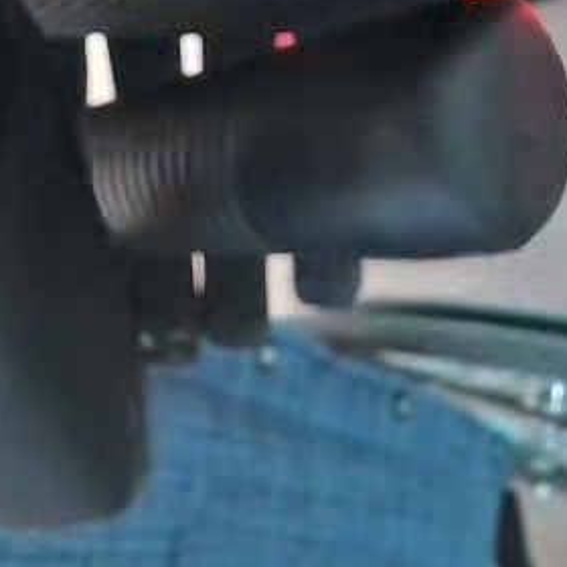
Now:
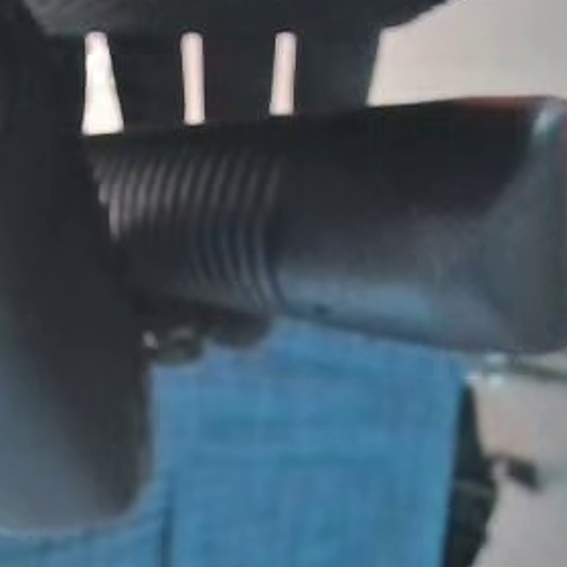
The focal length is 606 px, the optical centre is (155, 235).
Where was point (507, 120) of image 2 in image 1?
on the gripper
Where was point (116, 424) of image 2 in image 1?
on the gripper
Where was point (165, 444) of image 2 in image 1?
hidden
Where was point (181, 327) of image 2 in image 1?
on the gripper
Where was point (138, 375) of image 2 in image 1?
on the gripper
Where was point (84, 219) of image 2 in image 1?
on the gripper
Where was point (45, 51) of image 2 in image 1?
on the gripper
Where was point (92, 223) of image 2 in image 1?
on the gripper
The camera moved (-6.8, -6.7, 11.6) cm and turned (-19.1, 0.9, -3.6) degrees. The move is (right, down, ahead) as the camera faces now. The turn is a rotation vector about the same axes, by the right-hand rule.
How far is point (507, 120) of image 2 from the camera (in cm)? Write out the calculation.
Match in image 1: it moves with the camera, so can't triangulate
Depth by eye ≈ 6.7 cm
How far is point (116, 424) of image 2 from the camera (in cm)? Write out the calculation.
Match in image 1: it moves with the camera, so can't triangulate
Depth by eye ≈ 8.0 cm
